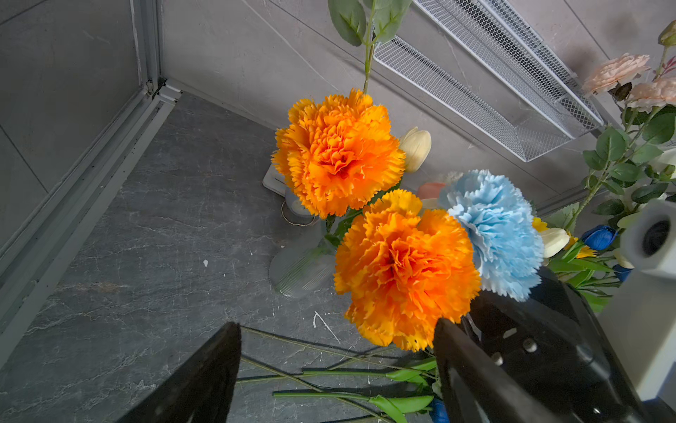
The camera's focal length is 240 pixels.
**Is the pale blue carnation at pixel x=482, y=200 to your left, gripper-wise?**
No.

**End effector frame, image vertical: up or down toward the pale blue carnation?**
Up.

**Estimate how much forward motion is left before the fingertips draw level with the pale blue carnation. In m, please.**
0.052 metres.

